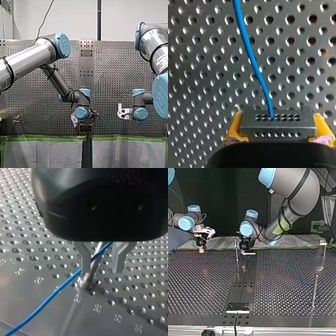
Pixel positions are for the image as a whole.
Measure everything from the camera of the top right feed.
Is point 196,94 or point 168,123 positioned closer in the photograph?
point 196,94

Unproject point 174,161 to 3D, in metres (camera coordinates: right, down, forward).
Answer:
(-0.116, 0.117, 0.330)

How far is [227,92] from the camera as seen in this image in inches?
9.78

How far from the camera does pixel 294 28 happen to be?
19.6 centimetres

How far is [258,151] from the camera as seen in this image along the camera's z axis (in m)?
0.083

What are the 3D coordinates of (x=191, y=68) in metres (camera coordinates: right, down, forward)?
(-0.068, -0.017, 0.249)

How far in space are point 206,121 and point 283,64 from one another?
129 millimetres

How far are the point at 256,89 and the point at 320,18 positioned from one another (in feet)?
0.323

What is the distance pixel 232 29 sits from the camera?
215 mm

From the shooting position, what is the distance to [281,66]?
21.5 centimetres

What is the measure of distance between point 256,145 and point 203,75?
0.179 meters

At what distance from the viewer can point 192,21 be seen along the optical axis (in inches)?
8.98

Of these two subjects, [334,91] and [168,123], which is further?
[168,123]

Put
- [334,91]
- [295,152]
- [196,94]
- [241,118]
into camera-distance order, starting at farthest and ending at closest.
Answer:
[196,94]
[334,91]
[241,118]
[295,152]

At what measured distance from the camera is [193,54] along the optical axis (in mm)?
241

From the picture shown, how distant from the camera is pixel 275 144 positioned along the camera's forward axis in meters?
0.086

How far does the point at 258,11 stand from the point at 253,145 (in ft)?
0.488
